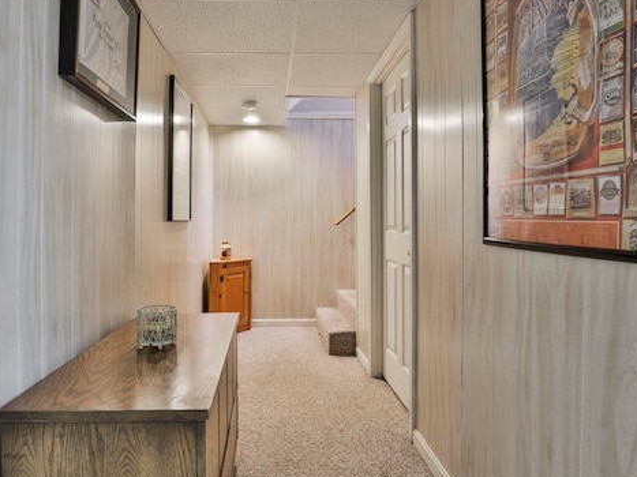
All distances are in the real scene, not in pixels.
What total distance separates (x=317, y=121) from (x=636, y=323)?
4.51m

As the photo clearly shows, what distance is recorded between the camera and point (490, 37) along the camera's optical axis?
4.91 ft

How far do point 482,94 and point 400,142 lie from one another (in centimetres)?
131

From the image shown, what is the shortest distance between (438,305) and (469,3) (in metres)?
1.21

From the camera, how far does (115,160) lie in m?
1.90

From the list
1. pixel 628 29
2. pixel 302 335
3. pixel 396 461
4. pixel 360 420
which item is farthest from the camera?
pixel 302 335

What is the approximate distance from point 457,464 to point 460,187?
1086 millimetres

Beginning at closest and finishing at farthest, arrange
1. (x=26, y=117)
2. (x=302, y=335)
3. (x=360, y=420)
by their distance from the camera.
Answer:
(x=26, y=117), (x=360, y=420), (x=302, y=335)

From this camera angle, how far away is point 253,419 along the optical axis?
263 cm

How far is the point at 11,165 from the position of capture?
1.14 m

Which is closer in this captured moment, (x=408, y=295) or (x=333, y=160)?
(x=408, y=295)

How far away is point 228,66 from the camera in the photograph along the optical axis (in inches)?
119

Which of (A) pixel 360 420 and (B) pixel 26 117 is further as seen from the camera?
(A) pixel 360 420

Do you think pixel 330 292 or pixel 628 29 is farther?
pixel 330 292

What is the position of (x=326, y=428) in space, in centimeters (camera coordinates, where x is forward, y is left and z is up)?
(251, -5, -105)

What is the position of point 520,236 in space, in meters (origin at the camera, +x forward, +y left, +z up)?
(1.32, -0.58, 0.01)

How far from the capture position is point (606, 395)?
38.7 inches

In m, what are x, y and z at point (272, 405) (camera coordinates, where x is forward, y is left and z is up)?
(2.82, 0.29, -1.04)

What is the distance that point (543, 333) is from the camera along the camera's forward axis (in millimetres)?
1217

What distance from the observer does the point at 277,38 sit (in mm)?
2585

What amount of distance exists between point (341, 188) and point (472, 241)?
11.6ft

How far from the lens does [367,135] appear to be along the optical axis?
339cm

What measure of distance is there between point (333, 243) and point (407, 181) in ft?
8.14
